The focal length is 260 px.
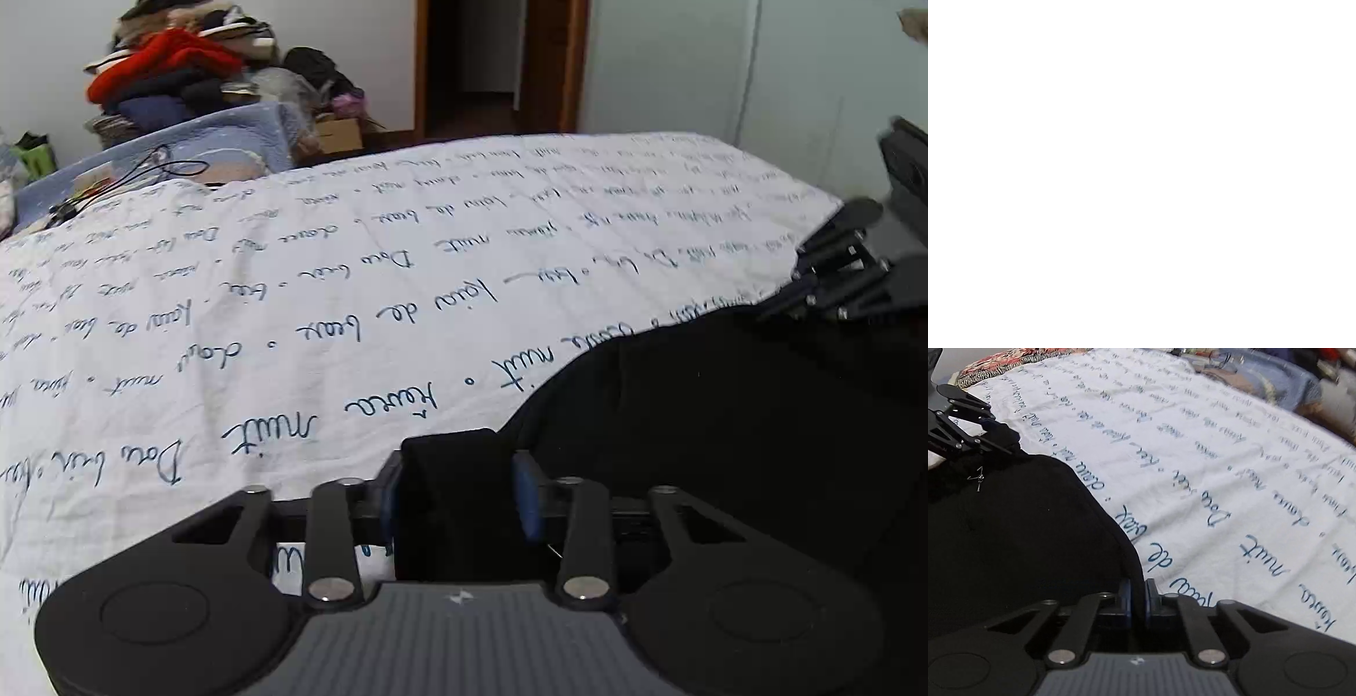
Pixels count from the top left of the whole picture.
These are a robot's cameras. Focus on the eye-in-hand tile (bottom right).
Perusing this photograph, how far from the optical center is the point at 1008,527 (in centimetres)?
17.6

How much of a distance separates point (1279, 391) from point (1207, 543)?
2.856 feet

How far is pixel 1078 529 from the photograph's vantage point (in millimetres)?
174

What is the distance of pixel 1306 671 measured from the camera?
44 millimetres

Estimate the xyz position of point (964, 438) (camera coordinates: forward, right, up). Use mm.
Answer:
(206, -183, 87)

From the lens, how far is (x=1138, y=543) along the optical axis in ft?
0.631

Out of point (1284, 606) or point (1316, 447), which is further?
point (1316, 447)

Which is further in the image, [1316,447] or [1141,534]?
[1316,447]

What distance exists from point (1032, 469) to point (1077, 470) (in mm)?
49

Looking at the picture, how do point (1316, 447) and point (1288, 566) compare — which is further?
point (1316, 447)

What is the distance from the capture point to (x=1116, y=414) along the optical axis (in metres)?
0.349

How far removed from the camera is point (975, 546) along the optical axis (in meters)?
0.165

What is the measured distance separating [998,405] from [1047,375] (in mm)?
197

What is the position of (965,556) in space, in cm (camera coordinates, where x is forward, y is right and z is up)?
(15.8, -13.3, -2.6)

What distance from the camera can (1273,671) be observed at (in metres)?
0.046

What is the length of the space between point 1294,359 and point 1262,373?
93.6cm

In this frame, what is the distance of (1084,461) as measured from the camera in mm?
265
